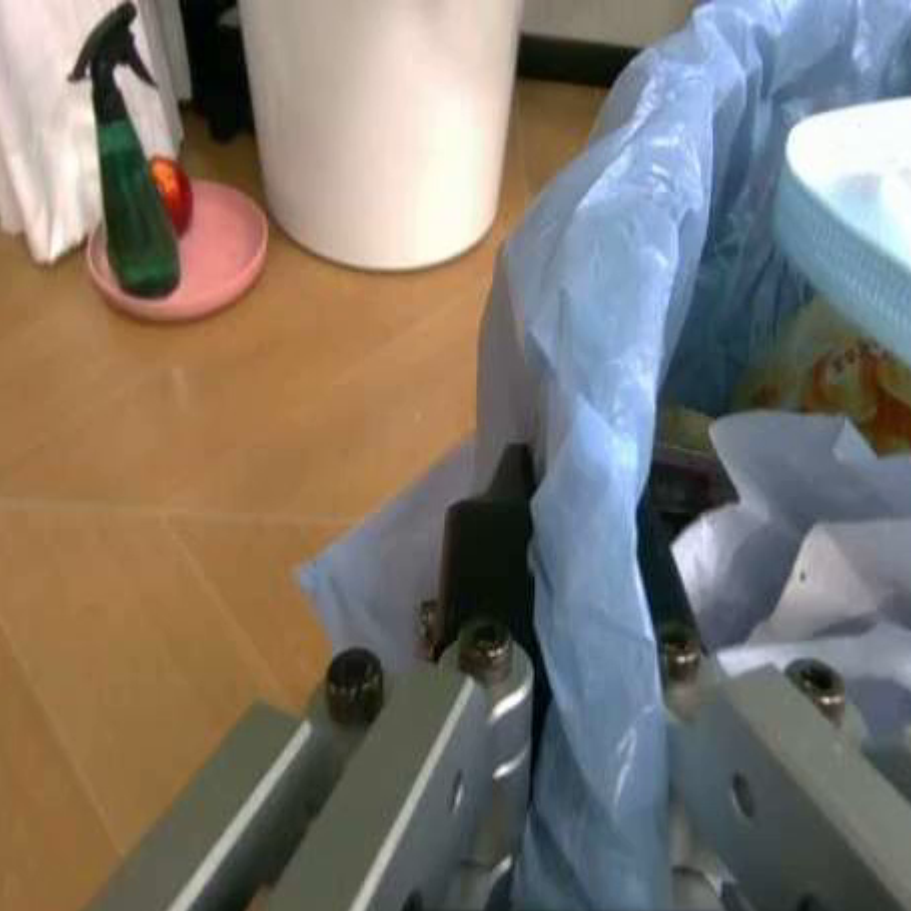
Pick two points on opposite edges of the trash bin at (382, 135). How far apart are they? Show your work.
Physical size ~ 31.1 cm
Edge pixels: (257, 135), (505, 135)
Size in the image = 505 - 257 = 248 px
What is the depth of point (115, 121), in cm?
66.8
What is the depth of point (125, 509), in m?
0.620
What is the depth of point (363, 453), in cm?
69.0
